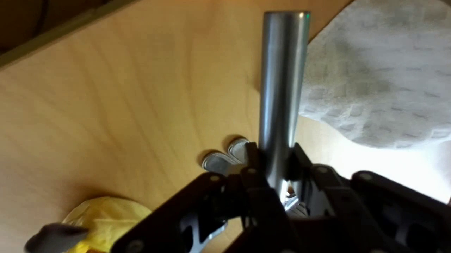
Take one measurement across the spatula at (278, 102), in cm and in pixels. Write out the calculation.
Actual size ≈ 1.9 cm
Endpoints: (261, 102), (299, 104)
Size in pixels = √((299 - 261)² + (104 - 102)²) = 38 px
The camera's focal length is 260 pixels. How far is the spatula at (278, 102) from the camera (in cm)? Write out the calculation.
Distance from the camera = focal length · actual size / size in pixels = 260 · 1.9 / 38 = 13.0 cm
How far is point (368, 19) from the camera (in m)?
0.190
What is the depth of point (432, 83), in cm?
19.0
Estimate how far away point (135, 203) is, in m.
0.240
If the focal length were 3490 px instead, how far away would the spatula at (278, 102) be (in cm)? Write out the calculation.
Distance from the camera = focal length · actual size / size in pixels = 3490 · 1.9 / 38 = 174.5 cm
